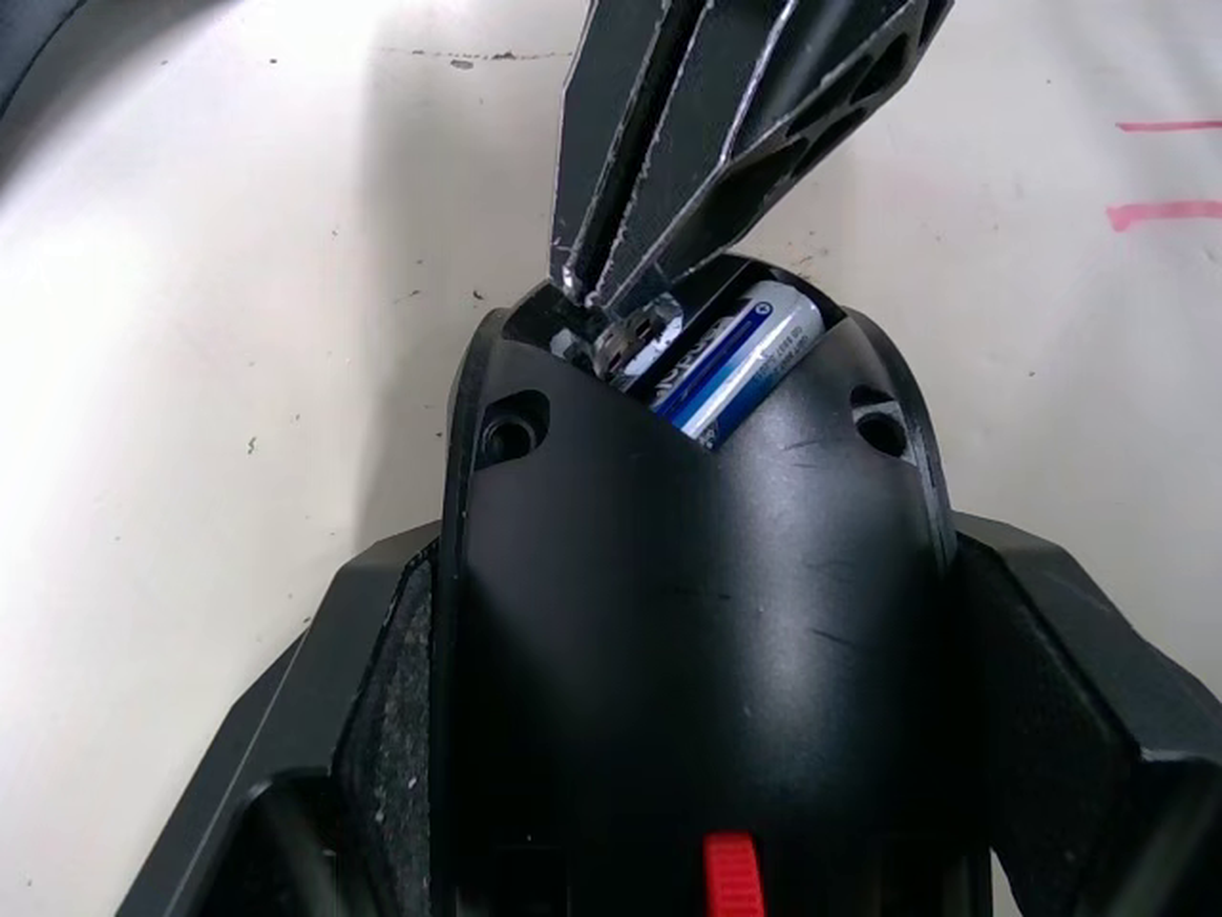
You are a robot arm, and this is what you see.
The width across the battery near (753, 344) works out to 1.0 centimetres.
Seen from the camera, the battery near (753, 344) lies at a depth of 8.8 centimetres.
